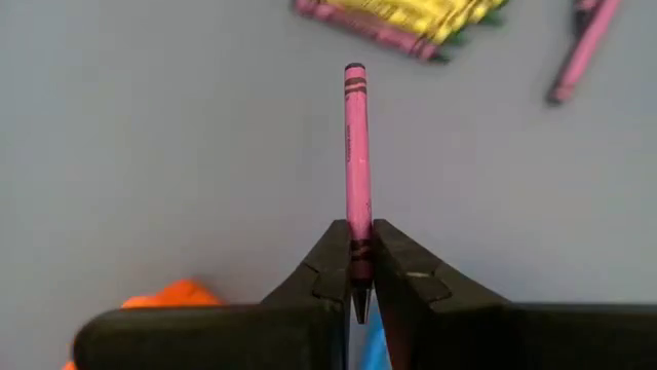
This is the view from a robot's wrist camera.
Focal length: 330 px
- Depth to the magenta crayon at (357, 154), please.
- The distance between the lens and the magenta crayon at (357, 154) is 108 mm.
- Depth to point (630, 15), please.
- The distance between the lens and point (630, 15) is 186 mm.
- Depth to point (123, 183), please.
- The distance between the lens and point (123, 183) is 197 mm.
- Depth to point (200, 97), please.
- The distance between the lens and point (200, 97) is 189 mm.
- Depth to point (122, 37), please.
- The distance between the lens and point (122, 37) is 183 mm.
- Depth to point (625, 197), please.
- The distance between the lens and point (625, 197) is 203 mm.
